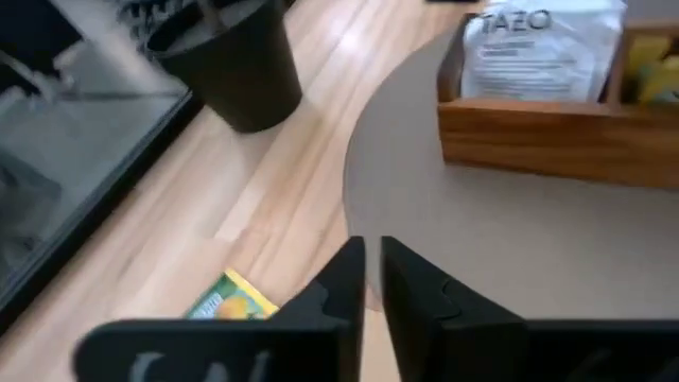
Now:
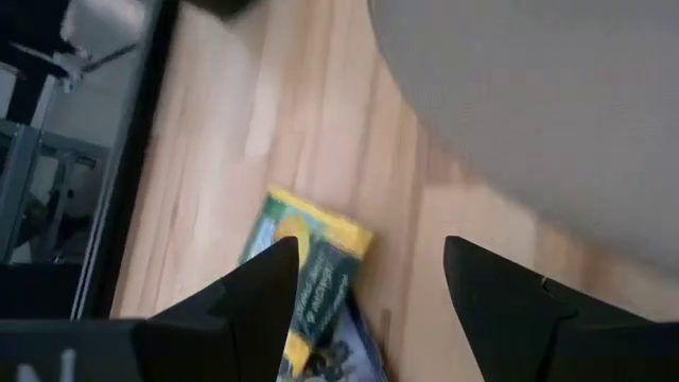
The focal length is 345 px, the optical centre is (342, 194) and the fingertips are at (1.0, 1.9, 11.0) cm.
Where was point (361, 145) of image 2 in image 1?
[308, 260]
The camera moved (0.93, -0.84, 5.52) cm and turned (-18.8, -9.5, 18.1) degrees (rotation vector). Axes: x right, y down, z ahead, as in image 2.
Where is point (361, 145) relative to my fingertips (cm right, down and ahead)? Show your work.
Match in image 1: (308, 260)
Lens distortion: small
Without the rotation = (308, 260) rotated by (18.8, 9.5, -18.1) degrees = (369, 146)
Shift in x = 369 - 361 = 8 px, too small to triangulate
Depth by eye ≈ 16.0 cm
Right of the camera = (x - centre x) * depth / focal length = (361 - 342) * 16.0 / 345 = 0.9 cm
Down from the camera = (y - centre y) * depth / focal length = (145 - 194) * 16.0 / 345 = -2.3 cm
From the fingertips = (right, down, depth) - fingertips = (0.9, -2.3, 16.0) - (1.0, 1.9, 11.0) = (-0.1, -4.2, 5.0) cm
Would closing now pinch that exact spot? no
